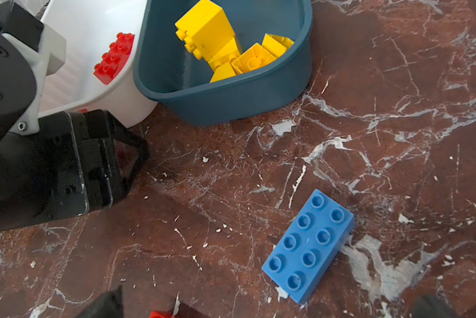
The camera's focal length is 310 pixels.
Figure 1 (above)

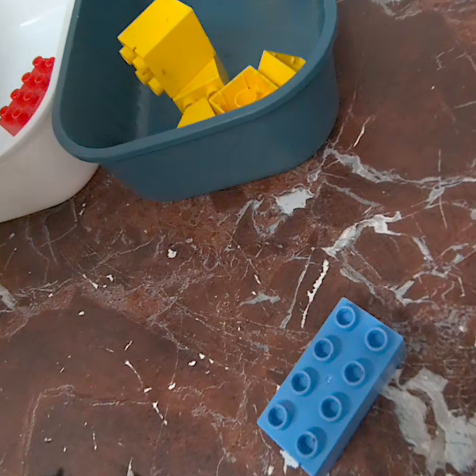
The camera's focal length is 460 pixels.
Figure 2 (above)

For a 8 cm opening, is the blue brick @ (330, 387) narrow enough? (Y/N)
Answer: Y
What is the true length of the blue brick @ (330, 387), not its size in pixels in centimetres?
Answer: 6.4
